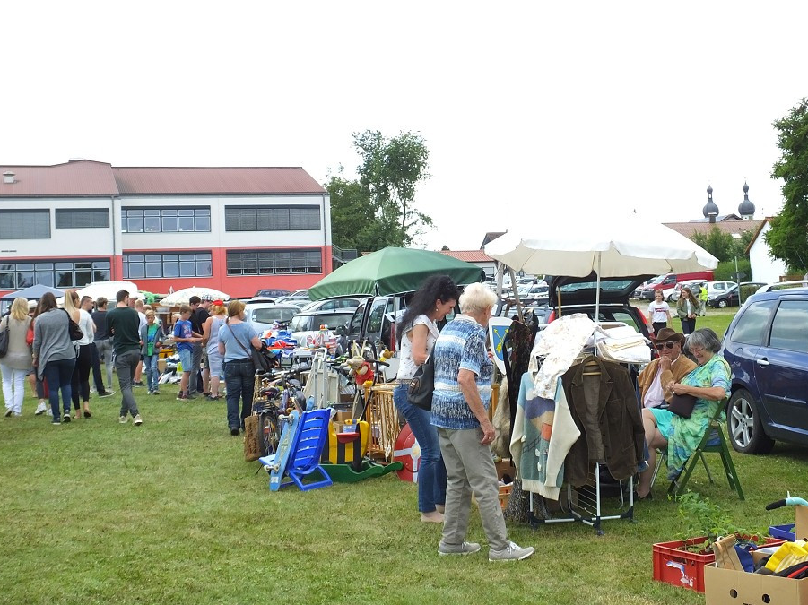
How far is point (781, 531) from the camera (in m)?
5.125
